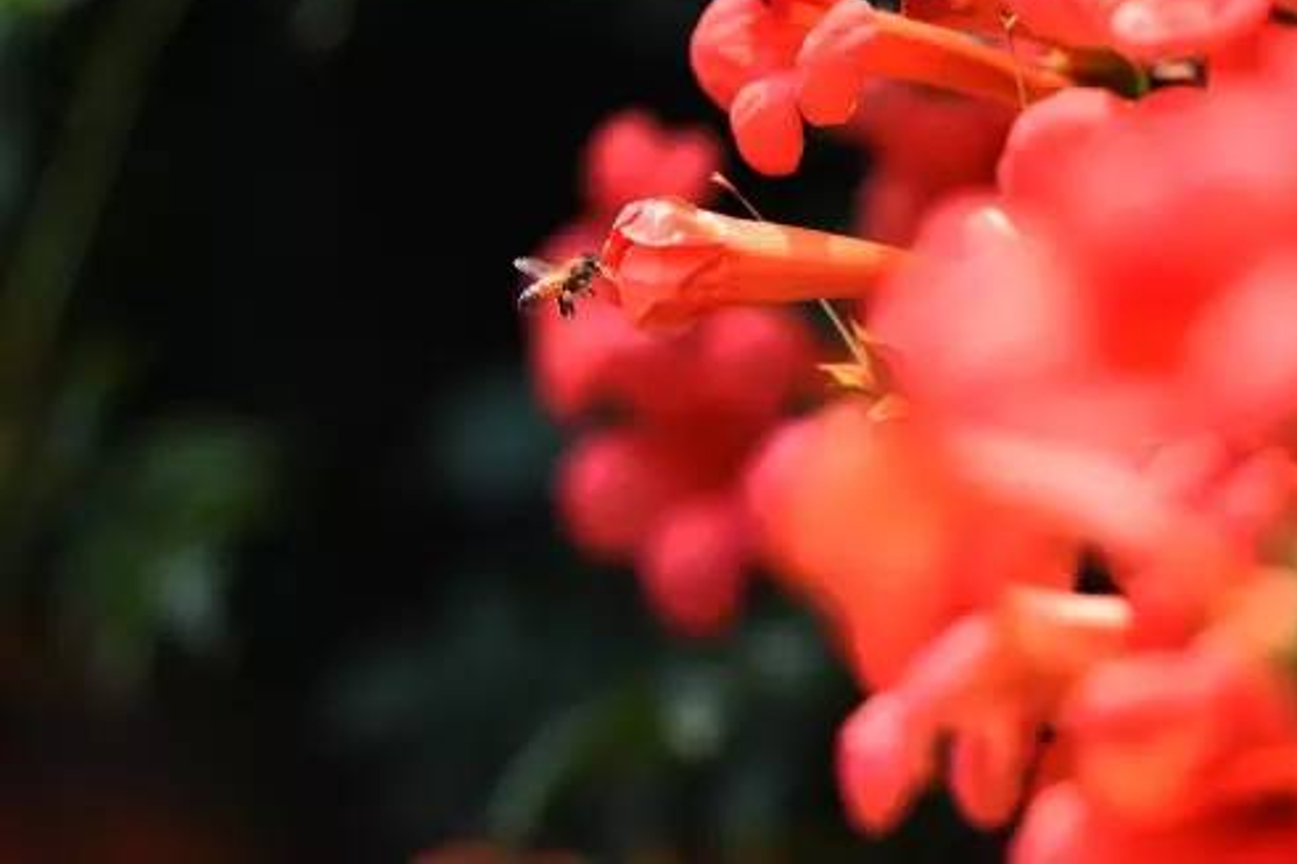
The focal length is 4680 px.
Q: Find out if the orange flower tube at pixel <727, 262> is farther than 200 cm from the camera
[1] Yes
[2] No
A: 2
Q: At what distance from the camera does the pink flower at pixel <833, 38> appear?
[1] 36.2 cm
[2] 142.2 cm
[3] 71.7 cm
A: 3
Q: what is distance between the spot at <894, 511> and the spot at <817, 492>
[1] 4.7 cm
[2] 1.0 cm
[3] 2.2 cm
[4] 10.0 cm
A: 2
